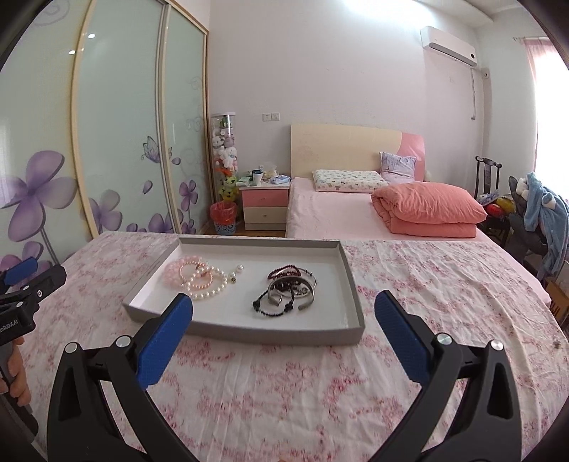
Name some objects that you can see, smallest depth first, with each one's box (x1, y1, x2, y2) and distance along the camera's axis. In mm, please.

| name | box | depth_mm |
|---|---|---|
| gray white tray | [123, 236, 365, 346] | 275 |
| silver bangle | [274, 267, 317, 298] | 320 |
| white pearl bracelet | [184, 266, 228, 300] | 363 |
| folded pink quilt | [372, 182, 486, 225] | 1031 |
| folded pink quilt | [372, 195, 477, 238] | 1131 |
| white patterned pillow | [313, 170, 388, 193] | 1762 |
| white patterned pillow | [380, 152, 416, 185] | 1943 |
| red trash bin | [210, 201, 237, 235] | 1998 |
| pink nightstand | [239, 183, 289, 231] | 2057 |

